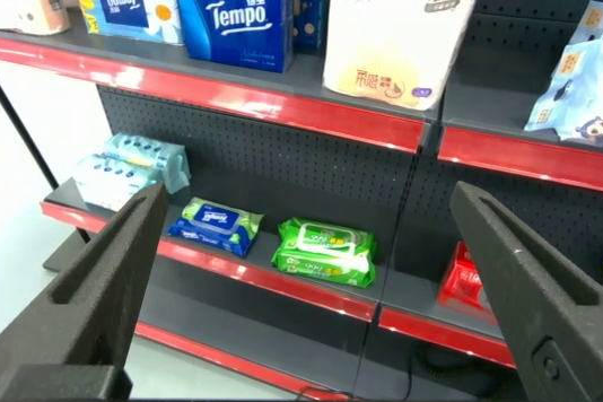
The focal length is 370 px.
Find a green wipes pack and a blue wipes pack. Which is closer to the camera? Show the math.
Green wipes pack: pixel (325, 251), depth ≈ 69.4 cm
Blue wipes pack: pixel (215, 221), depth ≈ 76.6 cm
Depths: 69.4 < 76.6
Answer: green wipes pack
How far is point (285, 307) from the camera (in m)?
1.06
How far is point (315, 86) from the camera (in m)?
0.48
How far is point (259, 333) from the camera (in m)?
1.00
